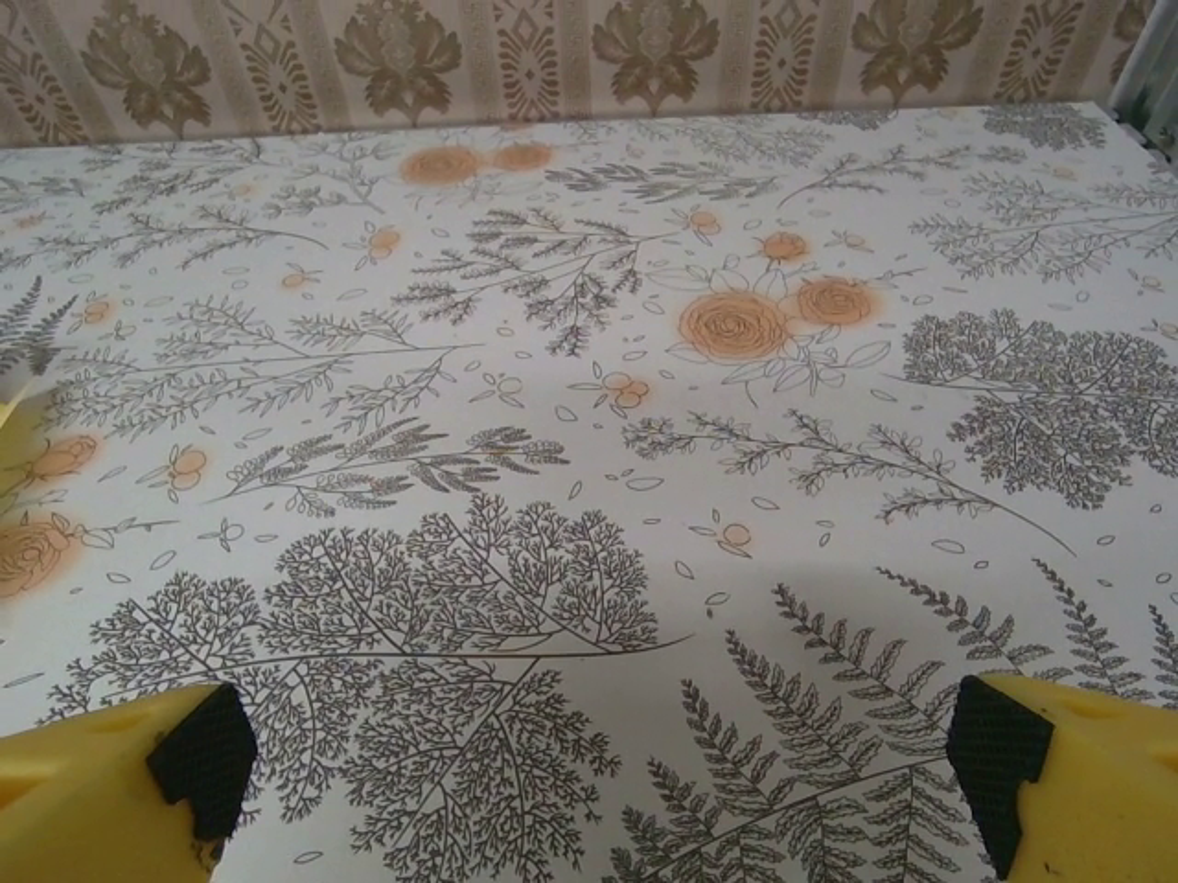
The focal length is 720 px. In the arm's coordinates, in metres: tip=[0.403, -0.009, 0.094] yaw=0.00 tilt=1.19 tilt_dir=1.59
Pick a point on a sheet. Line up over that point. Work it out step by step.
Sheet: pixel (595, 479)
Going straight down, the gripper lands at: (618, 867)
Gap right in the picture ≈ -0.004 m
Gap up in the picture ≈ 0.105 m
Picture right, in the arm's axes = (cos(yaw), sin(yaw)) = (cos(0.00), sin(0.00)) = (1.000, 0.000)
Picture up, in the arm's axes = (-sin(yaw), cos(yaw)) = (0.000, 1.000)
Move = gap right × picture right + gap up × picture up = -0.004 × (1.000, 0.000) + 0.105 × (0.000, 1.000) = (-0.004, 0.105) m
Target = tip + move = (0.403, -0.009) + (-0.004, 0.105) = (0.399, 0.096) m
Length of the move = √((-0.004)² + 0.105²) = 0.105 m
Lined up to begin with (within 0.02 m)? 0.105 ≥ 0.02, so no
